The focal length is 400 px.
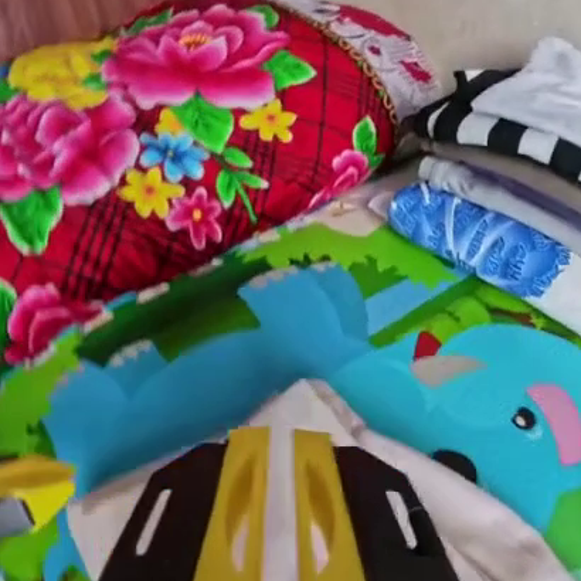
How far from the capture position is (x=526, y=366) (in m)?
0.41

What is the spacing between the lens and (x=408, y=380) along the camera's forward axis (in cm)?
40.4

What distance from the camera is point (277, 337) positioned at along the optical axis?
46.0cm

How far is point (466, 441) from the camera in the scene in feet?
1.12

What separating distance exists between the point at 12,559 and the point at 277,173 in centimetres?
59.2

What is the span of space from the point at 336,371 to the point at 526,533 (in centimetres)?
24.4

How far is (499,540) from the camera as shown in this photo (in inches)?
9.32

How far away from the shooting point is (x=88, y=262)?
46.8 cm

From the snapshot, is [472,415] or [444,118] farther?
[444,118]

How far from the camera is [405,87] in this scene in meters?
0.73

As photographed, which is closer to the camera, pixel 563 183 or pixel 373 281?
pixel 563 183

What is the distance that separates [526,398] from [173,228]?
18.56 inches

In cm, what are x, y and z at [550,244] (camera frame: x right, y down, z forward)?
(31.9, -8.0, 45.5)

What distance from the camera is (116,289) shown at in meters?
0.49

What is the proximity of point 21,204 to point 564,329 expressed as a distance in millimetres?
708

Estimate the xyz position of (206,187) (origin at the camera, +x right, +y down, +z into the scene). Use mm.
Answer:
(-113, -146, 560)

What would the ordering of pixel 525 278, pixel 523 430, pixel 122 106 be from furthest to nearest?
pixel 122 106 → pixel 525 278 → pixel 523 430

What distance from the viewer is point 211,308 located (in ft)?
1.66

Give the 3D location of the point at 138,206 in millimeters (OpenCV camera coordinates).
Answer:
(-194, -119, 514)

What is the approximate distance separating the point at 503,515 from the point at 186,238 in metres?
0.48

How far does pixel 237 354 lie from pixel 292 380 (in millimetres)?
73

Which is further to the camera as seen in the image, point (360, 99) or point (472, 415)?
point (360, 99)

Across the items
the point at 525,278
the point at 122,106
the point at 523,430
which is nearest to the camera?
the point at 523,430
